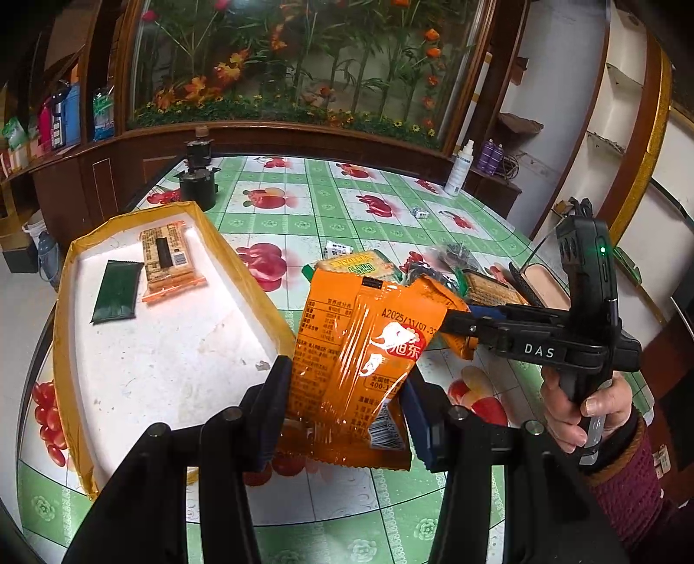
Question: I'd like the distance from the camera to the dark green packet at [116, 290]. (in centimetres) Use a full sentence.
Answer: The dark green packet at [116, 290] sits 20.1 centimetres from the camera.

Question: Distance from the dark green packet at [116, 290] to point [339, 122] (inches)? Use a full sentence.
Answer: In the real scene, point [339, 122] and the dark green packet at [116, 290] are separated by 51.1 inches, point to point.

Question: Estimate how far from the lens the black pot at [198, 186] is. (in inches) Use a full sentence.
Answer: The black pot at [198, 186] has a depth from the camera of 12.9 inches.

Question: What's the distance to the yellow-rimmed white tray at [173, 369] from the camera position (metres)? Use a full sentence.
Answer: From where the picture was taken, the yellow-rimmed white tray at [173, 369] is about 0.181 metres away.

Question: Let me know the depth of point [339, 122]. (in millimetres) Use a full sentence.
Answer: In camera coordinates, point [339, 122] has a depth of 1156 millimetres.

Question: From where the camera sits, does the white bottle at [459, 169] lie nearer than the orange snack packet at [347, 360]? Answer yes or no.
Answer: No.

